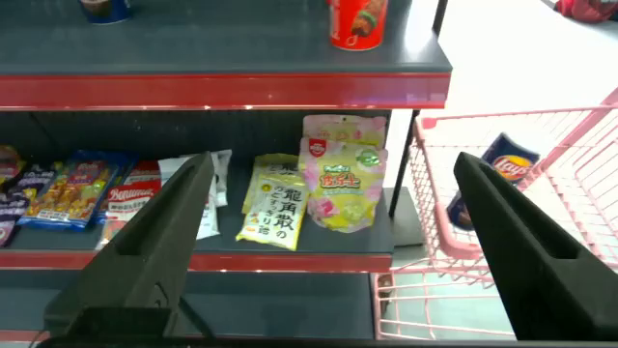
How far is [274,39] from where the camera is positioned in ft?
1.378

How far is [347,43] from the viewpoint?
381mm

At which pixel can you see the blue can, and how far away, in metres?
[510, 154], 0.456 metres

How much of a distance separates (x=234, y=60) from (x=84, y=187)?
2.014 feet

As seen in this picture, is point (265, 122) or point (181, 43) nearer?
point (181, 43)

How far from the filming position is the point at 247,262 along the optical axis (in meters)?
0.677

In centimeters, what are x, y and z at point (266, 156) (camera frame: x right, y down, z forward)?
(-10.5, -4.7, 83.5)

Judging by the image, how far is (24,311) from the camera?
987 millimetres

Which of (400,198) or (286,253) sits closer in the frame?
(286,253)

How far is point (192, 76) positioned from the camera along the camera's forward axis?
1.196 ft

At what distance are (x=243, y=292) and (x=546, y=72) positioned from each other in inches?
96.87

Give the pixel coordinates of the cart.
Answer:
[451, 190]

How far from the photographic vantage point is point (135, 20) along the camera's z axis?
1.625 feet

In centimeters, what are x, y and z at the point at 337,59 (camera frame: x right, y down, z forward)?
(3.7, -13.4, 36.9)

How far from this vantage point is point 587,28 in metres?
2.510

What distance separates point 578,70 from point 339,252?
8.348 ft

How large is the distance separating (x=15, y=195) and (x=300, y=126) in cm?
71.7

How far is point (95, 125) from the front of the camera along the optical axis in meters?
0.800

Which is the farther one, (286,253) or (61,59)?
(286,253)
